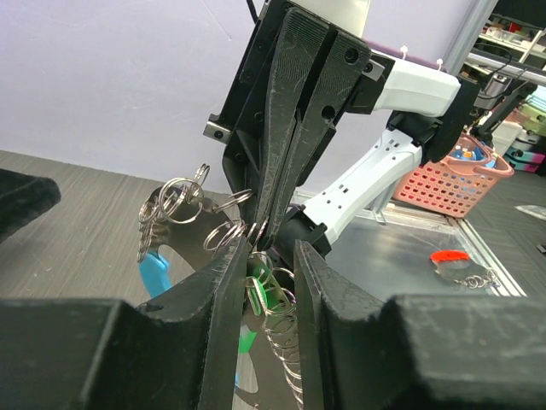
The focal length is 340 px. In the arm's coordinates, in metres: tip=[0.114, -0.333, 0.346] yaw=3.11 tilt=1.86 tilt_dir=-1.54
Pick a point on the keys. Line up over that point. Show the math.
Keys: at (254, 295)
Going straight down, the gripper lands at: (260, 273)
Error right in the image: about 0.000 m
Error up in the image: about -0.004 m
Image right, in the arm's axes = (cos(yaw), sin(yaw)) = (cos(3.11), sin(3.11)) = (-1.000, 0.032)
Image up, in the arm's axes = (-sin(yaw), cos(yaw)) = (-0.032, -1.000)
Move = error right * image right + error up * image up = 0.000 * (-1.000, 0.032) + (-0.004) * (-0.032, -1.000) = (0.000, 0.004) m
Goal = tip + move = (0.114, -0.333) + (0.000, 0.004) = (0.114, -0.329) m
Distance to move = sqrt(0.000^2 + 0.004^2) = 0.004 m
Lined up to begin with (within 0.02 m)? 0.004 < 0.02, so yes
